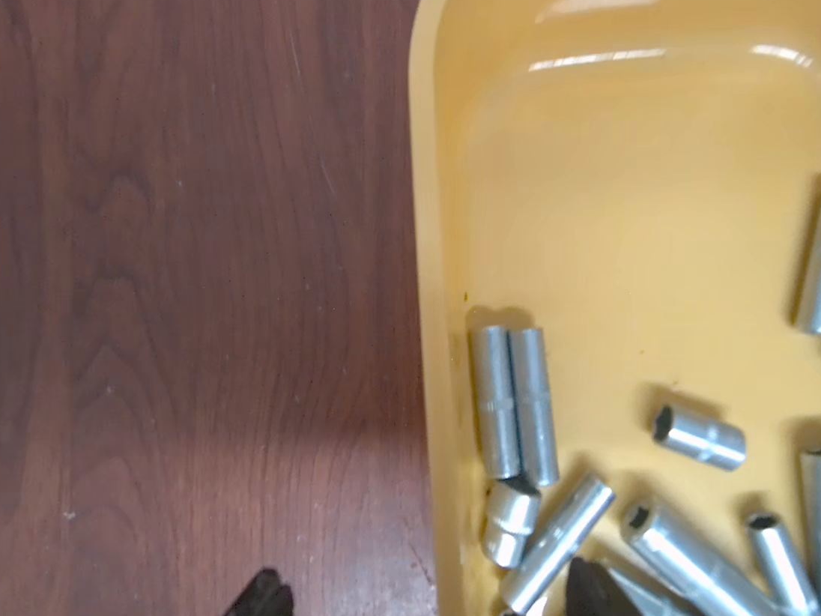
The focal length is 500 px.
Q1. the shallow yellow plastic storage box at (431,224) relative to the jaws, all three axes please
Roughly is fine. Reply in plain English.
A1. I'd say 0 inches left, 2 inches up and 2 inches forward.

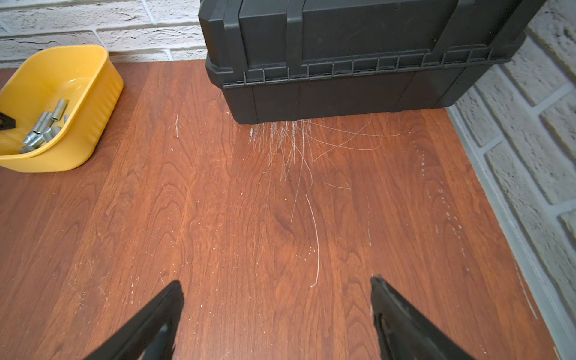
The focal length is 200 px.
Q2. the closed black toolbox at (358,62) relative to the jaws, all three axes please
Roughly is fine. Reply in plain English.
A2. I'd say 4 inches right, 4 inches up and 9 inches forward.

